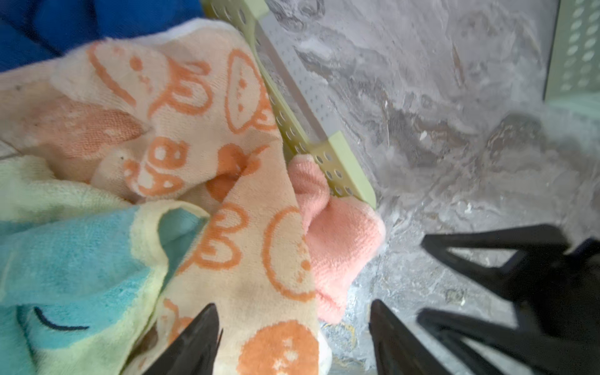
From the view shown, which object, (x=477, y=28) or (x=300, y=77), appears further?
(x=477, y=28)

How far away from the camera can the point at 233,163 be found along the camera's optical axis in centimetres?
15.3

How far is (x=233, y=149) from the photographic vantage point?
0.155m

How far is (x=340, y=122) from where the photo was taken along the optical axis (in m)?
0.231

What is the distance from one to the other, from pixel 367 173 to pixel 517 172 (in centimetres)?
24.0

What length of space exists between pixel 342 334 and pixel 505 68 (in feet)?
1.267

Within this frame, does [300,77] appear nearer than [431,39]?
Yes

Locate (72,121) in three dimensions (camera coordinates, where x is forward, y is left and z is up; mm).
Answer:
(131, 138, 42)

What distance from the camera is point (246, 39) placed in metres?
0.145

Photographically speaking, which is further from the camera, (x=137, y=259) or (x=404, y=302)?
(x=404, y=302)

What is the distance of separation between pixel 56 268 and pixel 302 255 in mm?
121

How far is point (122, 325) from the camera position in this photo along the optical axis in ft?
0.411

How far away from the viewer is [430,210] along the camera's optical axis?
26.8 centimetres

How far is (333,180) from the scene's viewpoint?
168 millimetres

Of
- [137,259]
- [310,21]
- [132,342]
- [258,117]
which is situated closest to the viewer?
[137,259]

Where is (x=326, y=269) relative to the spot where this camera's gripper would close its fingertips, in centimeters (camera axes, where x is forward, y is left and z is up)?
(3.8, -2.1, 0.6)

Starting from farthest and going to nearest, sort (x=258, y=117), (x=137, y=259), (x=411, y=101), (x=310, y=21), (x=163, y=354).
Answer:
(x=411, y=101) > (x=310, y=21) > (x=258, y=117) > (x=137, y=259) > (x=163, y=354)

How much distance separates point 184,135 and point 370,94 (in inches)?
8.09

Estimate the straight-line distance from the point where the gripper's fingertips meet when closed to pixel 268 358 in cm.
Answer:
3.8

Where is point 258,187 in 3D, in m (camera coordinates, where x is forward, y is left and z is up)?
(0.138, 0.023, 0.004)

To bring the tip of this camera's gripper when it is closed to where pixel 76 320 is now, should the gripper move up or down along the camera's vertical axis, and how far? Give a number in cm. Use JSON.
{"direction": "down", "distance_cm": 2.2}

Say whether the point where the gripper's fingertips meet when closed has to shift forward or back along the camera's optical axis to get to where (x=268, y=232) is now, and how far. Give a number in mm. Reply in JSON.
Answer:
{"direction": "forward", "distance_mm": 32}

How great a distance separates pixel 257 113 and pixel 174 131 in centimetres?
7.6

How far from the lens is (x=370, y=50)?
0.763 feet

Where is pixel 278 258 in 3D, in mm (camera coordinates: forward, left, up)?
(119, 9, -35)

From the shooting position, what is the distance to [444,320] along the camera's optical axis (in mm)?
121

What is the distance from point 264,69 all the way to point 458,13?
0.272 m
